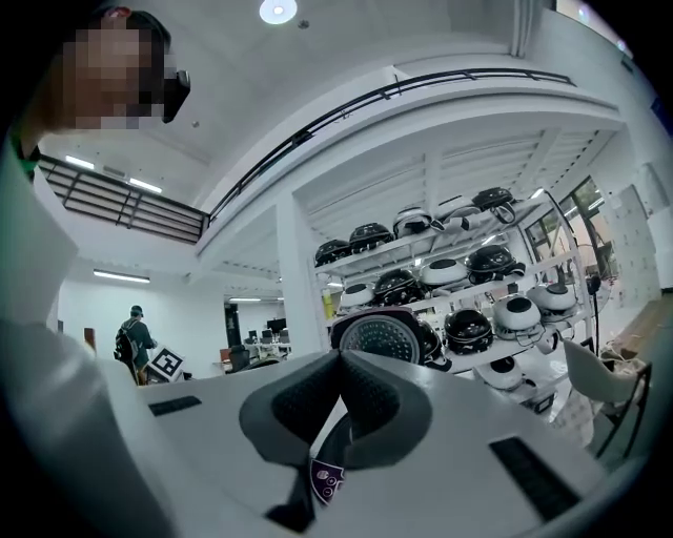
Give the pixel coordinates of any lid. 381,338
